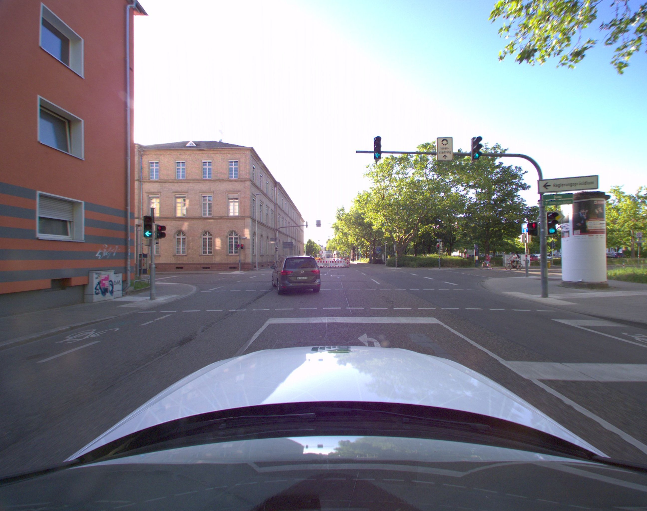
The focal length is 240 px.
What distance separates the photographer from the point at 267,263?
34242mm

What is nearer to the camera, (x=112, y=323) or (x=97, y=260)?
(x=112, y=323)

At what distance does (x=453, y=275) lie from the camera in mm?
18136

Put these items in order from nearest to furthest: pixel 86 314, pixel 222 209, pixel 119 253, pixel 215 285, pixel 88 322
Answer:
pixel 88 322
pixel 86 314
pixel 119 253
pixel 215 285
pixel 222 209

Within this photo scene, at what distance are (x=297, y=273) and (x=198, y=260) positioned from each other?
22131 millimetres

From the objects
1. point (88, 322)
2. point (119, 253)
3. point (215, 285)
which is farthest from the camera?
point (215, 285)

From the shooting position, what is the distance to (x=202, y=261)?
27.0 metres

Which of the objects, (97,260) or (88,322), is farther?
(97,260)

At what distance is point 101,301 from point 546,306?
1493cm

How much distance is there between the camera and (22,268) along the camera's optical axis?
6.59 m

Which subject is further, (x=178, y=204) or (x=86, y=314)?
(x=178, y=204)

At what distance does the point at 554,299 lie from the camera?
28.1 ft

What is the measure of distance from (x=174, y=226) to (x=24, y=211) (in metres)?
22.2

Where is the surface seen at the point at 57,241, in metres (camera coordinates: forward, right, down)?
(7.43, -8.31, -0.37)

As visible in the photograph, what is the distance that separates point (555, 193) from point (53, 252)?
1692 centimetres

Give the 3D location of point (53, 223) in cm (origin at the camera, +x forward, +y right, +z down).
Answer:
(781, -886, -99)

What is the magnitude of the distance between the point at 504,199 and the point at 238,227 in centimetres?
3179

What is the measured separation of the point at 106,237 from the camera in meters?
9.09

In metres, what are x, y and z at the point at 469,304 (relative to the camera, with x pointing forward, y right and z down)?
(7.59, 4.43, 1.57)

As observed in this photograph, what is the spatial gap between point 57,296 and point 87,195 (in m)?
3.39

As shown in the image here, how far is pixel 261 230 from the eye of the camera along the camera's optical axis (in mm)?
31741

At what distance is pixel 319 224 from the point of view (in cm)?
3051

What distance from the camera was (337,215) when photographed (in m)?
54.2
